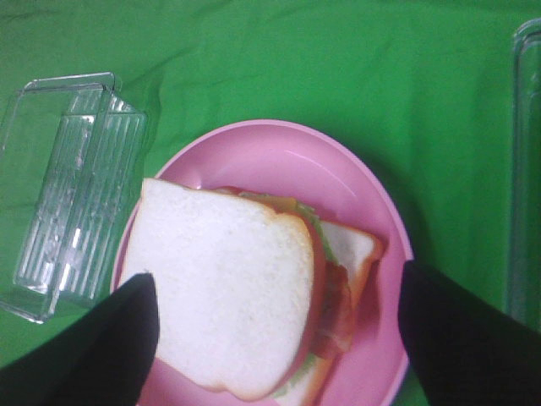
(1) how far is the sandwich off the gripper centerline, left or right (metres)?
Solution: 0.004 m to the left
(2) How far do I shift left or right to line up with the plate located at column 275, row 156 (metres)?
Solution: 0.007 m to the right
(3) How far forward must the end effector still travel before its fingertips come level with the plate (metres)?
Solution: Approx. 0.174 m
